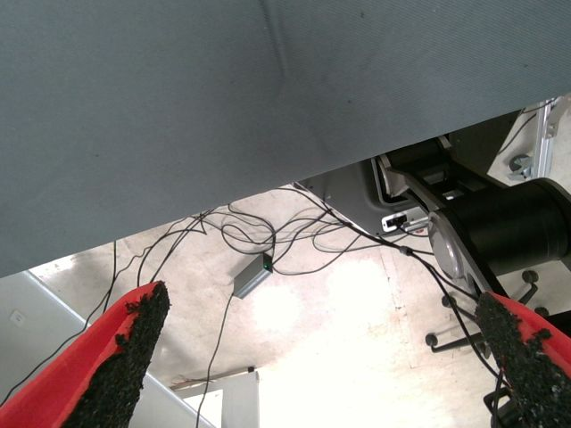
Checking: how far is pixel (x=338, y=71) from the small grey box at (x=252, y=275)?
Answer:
129.7 cm
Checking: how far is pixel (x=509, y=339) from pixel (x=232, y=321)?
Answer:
171.3 cm
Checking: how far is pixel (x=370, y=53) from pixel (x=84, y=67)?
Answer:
15.3 cm
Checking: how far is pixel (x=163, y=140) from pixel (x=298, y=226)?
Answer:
117.1 cm
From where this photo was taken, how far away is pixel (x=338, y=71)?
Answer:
19.4 cm
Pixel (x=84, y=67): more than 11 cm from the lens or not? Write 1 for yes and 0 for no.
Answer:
1
